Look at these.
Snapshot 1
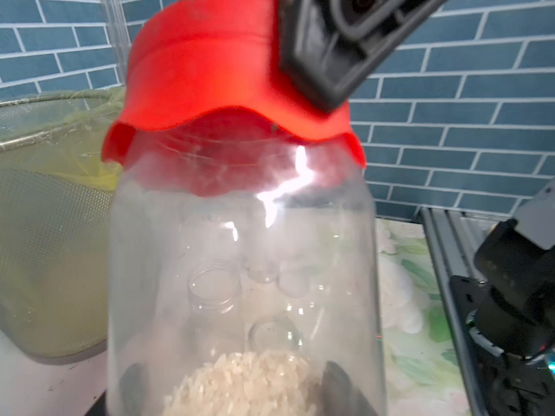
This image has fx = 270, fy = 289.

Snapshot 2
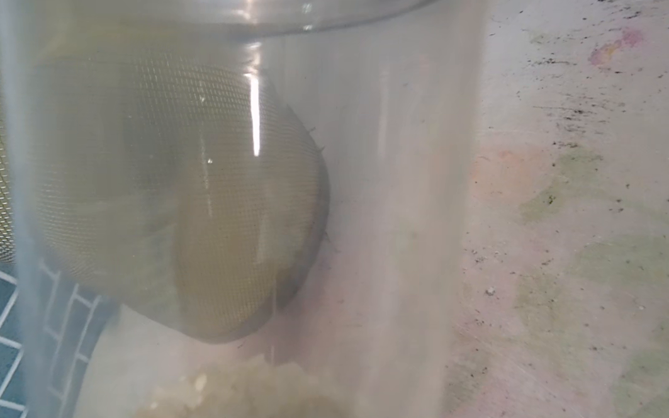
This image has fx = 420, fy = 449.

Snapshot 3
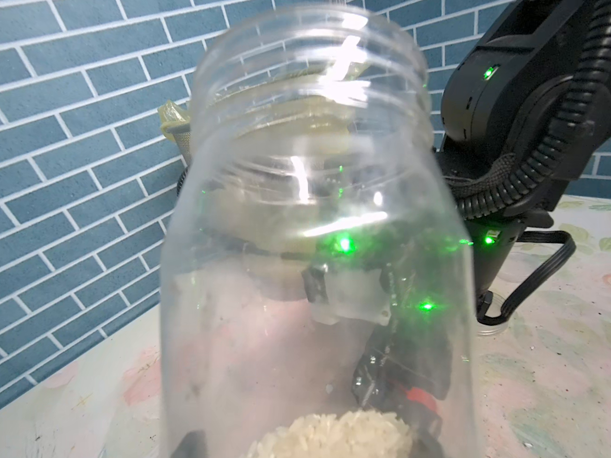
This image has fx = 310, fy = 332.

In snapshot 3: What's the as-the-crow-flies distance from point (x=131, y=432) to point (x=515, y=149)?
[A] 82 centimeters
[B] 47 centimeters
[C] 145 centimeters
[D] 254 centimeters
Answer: B
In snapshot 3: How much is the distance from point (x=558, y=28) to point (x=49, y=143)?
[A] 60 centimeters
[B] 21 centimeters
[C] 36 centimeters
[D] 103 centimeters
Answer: A
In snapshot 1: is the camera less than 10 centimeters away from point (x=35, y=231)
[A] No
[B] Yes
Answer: A
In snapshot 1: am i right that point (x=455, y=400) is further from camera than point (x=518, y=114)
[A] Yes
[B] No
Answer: B
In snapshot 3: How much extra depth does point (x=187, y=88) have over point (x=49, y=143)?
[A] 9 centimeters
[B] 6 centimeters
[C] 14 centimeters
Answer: C
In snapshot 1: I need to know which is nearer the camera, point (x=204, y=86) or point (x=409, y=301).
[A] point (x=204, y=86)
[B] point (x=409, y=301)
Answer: A
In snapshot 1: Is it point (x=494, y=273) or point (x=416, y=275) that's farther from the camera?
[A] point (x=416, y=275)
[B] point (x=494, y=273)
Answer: A
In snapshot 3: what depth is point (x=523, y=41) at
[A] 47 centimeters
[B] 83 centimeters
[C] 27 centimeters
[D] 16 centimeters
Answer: D
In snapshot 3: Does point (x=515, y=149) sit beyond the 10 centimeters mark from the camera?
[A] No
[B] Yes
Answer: B
